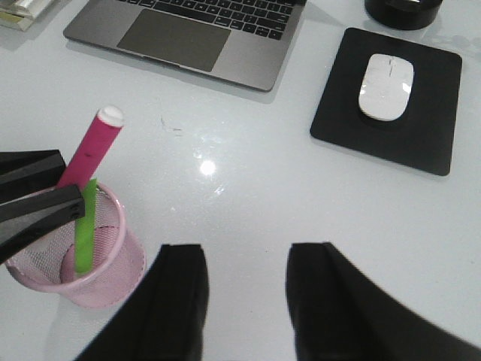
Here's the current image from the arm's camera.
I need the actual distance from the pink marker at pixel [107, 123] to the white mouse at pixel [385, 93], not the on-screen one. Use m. The white mouse at pixel [385, 93] lies at a distance from the pink marker at pixel [107, 123] of about 0.359 m.
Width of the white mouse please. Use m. The width of the white mouse is 0.057 m.
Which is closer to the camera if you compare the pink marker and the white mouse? Looking at the pink marker and the white mouse, the camera sits closer to the pink marker.
